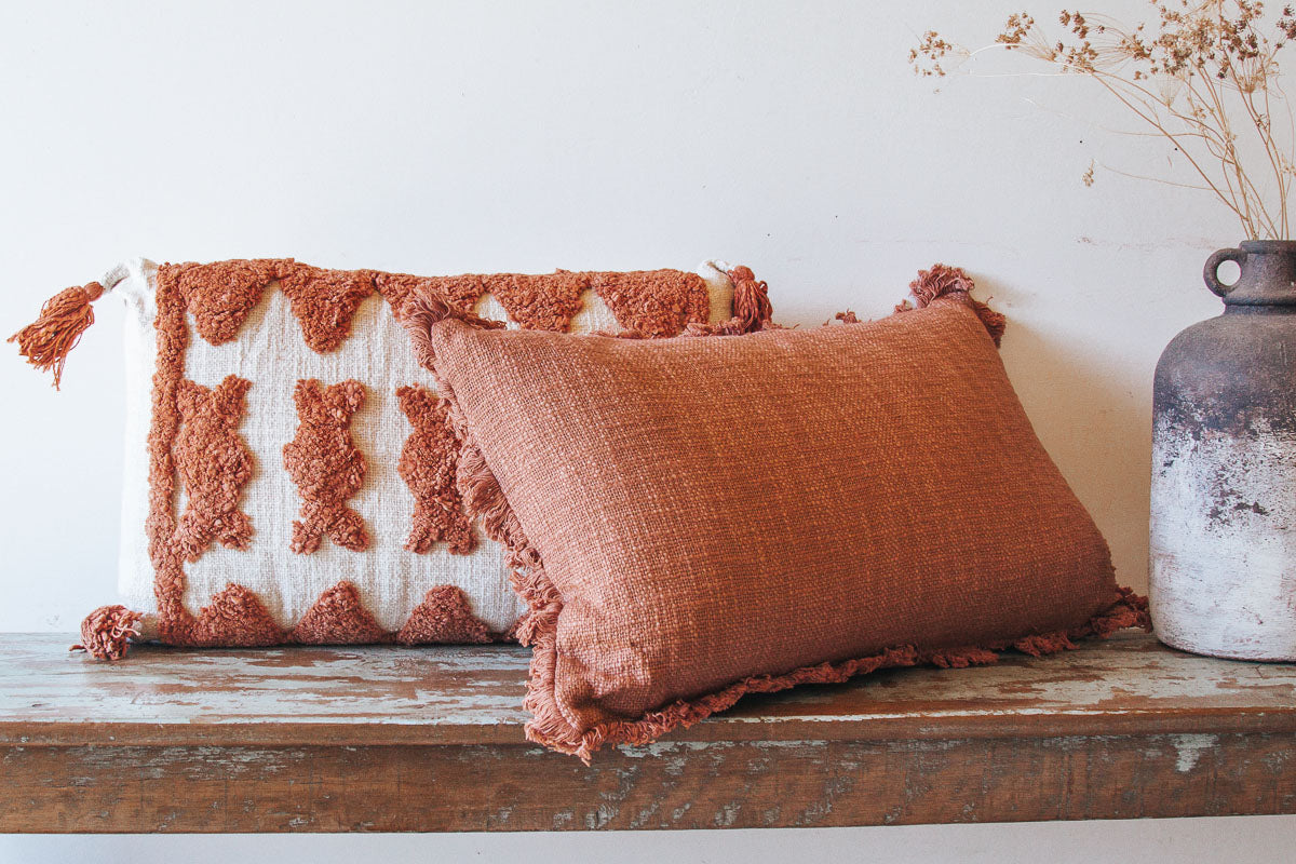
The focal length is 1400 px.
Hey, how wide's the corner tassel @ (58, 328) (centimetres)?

3.6 centimetres

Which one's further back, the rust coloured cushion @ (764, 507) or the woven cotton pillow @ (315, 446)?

the woven cotton pillow

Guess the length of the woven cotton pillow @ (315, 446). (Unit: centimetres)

55.0 centimetres

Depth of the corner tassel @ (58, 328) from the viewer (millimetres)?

1157 millimetres

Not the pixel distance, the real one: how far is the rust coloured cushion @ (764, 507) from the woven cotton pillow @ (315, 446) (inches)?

15.2 inches

